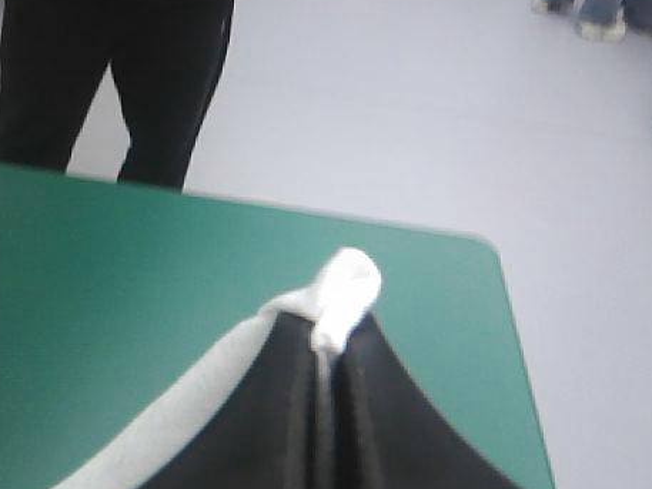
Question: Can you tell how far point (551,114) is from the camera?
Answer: Maybe 2880 millimeters.

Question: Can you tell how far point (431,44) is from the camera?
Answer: Maybe 3114 millimeters.

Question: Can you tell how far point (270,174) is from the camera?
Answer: Maybe 2216 millimeters.

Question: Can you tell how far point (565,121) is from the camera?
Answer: Maybe 2856 millimeters.

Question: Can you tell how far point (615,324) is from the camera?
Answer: Maybe 2088 millimeters.

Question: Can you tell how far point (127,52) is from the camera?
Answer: Maybe 1227 millimeters.

